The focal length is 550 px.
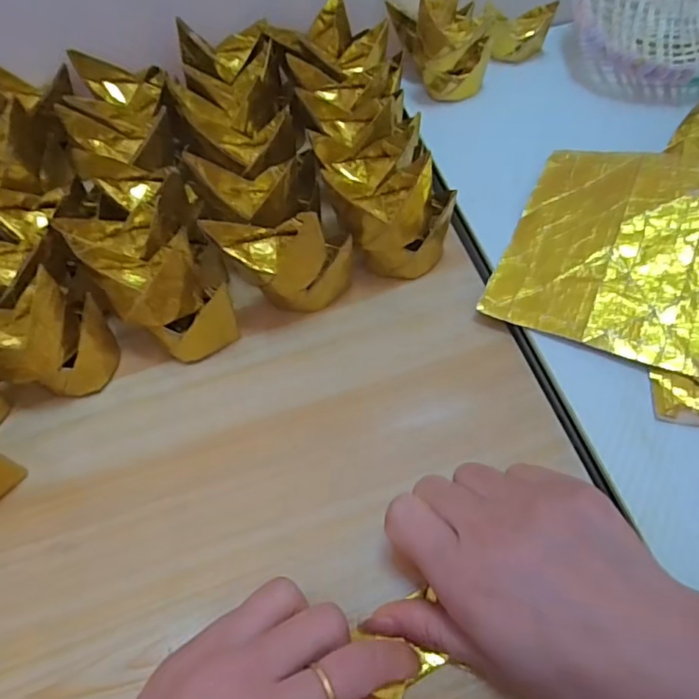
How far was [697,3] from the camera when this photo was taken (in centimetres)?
40.4

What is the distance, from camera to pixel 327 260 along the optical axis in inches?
11.58

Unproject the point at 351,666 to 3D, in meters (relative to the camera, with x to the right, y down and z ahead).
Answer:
(0.001, 0.108, 0.185)

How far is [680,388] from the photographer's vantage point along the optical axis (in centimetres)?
25.7

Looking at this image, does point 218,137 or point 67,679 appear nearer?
point 67,679

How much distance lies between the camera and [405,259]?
309 mm

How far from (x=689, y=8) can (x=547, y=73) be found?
12.4cm

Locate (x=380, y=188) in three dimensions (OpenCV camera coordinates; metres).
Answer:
(0.018, -0.088, 0.303)

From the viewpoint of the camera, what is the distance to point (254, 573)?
244mm

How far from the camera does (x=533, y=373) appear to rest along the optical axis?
282mm

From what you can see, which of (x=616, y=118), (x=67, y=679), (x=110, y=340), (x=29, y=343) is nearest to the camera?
(x=67, y=679)

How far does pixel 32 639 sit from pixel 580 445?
0.26m

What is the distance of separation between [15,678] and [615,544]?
0.25 metres

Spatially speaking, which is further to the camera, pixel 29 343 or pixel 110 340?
pixel 110 340

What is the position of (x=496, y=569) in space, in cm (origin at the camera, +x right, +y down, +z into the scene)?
(5.4, 8.1, 19.6)

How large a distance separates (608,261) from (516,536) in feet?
0.54

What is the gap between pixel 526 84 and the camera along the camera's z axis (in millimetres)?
396

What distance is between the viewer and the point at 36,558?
0.26 metres

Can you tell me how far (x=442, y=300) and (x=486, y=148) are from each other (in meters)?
0.13

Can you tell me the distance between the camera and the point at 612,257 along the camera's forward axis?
0.29 metres

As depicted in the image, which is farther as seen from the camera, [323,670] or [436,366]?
[436,366]

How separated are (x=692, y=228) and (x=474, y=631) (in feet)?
0.76

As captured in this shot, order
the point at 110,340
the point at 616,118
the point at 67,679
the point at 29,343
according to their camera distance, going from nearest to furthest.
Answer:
the point at 67,679 < the point at 29,343 < the point at 110,340 < the point at 616,118
